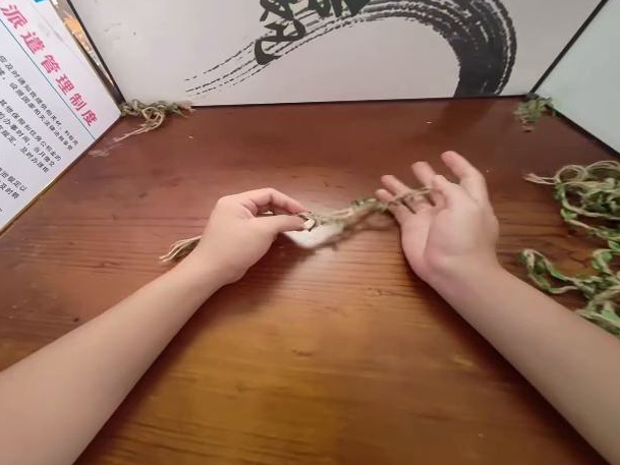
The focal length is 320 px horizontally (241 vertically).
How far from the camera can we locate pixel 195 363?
0.274 m

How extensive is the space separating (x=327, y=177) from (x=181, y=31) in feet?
1.179

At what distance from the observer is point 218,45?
41.4cm

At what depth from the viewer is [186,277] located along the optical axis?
0.251 m

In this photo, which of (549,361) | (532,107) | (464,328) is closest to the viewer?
(549,361)

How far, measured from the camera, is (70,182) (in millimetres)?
389

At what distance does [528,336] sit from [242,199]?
0.245 metres

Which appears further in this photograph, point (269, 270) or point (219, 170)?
point (219, 170)

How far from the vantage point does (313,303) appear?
1.016ft

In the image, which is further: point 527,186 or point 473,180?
point 527,186

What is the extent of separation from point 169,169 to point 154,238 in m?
0.151

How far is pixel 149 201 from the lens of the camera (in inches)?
14.80

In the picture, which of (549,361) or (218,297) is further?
(218,297)

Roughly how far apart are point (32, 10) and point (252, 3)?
276 millimetres

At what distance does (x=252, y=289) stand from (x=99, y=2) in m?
0.535

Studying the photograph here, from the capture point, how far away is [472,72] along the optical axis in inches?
20.06

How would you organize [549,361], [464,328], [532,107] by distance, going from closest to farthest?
[549,361] → [464,328] → [532,107]

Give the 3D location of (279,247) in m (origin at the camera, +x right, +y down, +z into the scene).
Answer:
(-0.035, 0.021, 0.353)

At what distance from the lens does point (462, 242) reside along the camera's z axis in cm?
27.9

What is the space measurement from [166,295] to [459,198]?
26.0 centimetres

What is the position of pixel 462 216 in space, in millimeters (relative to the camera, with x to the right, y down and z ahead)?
(117, -19, 280)

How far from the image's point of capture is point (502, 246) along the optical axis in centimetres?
36.5

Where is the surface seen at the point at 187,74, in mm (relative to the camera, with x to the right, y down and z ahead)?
(-201, -347, 459)
